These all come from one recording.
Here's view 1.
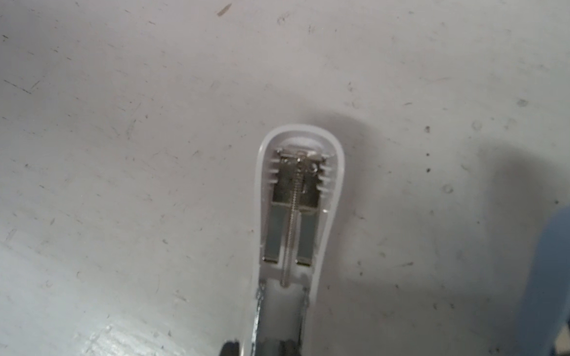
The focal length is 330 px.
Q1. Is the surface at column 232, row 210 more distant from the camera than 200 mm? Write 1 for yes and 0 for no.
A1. 0

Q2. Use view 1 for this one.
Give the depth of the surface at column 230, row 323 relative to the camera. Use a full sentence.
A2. The surface at column 230, row 323 is at a depth of 130 mm.

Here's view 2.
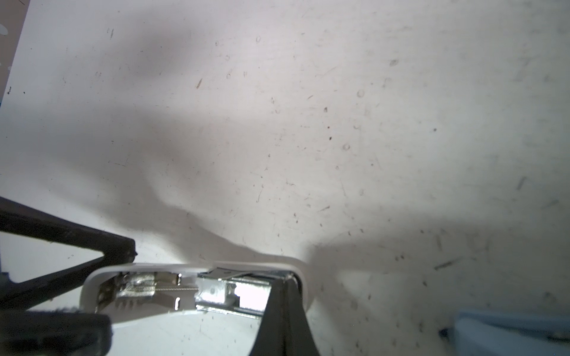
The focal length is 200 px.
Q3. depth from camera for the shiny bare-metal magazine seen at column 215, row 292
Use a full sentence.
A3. From where the picture was taken, the shiny bare-metal magazine seen at column 215, row 292 is about 108 mm away.

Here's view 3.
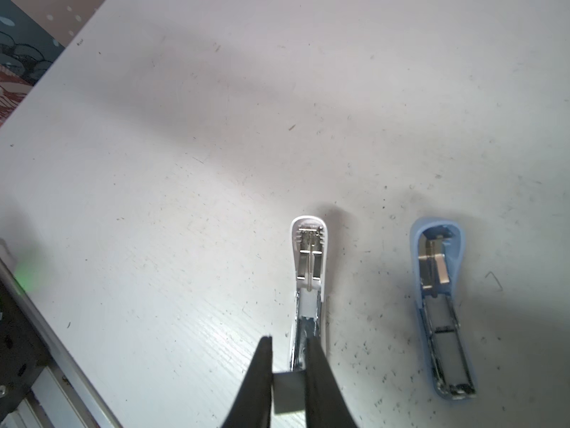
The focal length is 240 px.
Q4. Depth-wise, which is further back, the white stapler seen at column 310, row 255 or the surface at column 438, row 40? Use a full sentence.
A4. Of the white stapler seen at column 310, row 255 and the surface at column 438, row 40, the one with the larger depth is the surface at column 438, row 40.

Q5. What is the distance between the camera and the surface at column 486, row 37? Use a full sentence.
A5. From where the picture was taken, the surface at column 486, row 37 is about 216 mm away.

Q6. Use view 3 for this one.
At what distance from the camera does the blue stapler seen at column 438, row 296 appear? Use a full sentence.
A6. The estimated depth of the blue stapler seen at column 438, row 296 from the camera is 156 mm.

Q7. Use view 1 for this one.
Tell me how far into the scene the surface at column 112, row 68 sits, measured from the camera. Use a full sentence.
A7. From the lens, the surface at column 112, row 68 is about 149 mm away.

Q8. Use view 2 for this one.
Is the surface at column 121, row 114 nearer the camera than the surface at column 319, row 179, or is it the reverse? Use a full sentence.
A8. Of the surface at column 319, row 179 and the surface at column 121, row 114, the one nearer the lens is the surface at column 319, row 179.

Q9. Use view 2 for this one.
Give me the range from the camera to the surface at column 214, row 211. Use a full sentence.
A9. Seen from the camera, the surface at column 214, row 211 lies at a depth of 136 mm.

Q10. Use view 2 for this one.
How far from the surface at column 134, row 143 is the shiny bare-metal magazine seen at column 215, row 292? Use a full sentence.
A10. In the real scene, the shiny bare-metal magazine seen at column 215, row 292 and the surface at column 134, row 143 are separated by 147 mm, point to point.

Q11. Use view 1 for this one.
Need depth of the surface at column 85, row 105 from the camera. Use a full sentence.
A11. As far as I can tell, the surface at column 85, row 105 is 145 mm from the camera.

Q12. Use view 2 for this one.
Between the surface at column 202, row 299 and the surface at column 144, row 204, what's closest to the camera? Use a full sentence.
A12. Of the two, the surface at column 202, row 299 and the surface at column 144, row 204, the one nearest the camera is the surface at column 202, row 299.

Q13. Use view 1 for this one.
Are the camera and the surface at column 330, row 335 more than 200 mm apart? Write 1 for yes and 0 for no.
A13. 0

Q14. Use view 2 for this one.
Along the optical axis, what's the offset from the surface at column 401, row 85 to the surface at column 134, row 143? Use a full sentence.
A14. Along the optical axis, the surface at column 134, row 143 is offset behind the surface at column 401, row 85 by 75 mm.

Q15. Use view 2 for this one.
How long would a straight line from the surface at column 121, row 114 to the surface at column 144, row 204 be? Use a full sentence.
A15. The distance of the surface at column 121, row 114 from the surface at column 144, row 204 is about 92 mm.

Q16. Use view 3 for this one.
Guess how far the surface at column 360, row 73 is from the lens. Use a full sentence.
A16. The z-distance from the camera to the surface at column 360, row 73 is 238 mm.

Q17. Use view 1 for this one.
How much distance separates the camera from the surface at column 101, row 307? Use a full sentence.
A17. The distance between the lens and the surface at column 101, row 307 is 130 mm.

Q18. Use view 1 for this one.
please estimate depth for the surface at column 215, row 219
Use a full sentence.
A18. Measured from the camera, the surface at column 215, row 219 is 136 mm away.

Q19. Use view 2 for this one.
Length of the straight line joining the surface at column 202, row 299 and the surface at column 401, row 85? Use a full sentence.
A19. The distance from the surface at column 202, row 299 to the surface at column 401, row 85 is 151 mm.

